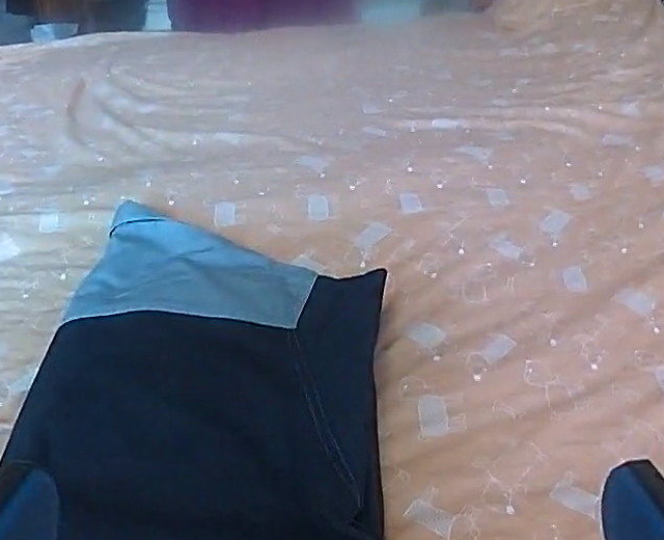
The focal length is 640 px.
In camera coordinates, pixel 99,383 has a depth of 465mm.
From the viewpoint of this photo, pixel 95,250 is 641mm away.
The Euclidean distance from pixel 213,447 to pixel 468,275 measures 304mm.
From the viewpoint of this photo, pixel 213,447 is 422mm away.
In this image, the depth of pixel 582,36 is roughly 1068mm.
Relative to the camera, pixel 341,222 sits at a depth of 681mm.
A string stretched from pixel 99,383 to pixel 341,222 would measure 317mm.
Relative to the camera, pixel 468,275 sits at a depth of 608mm.
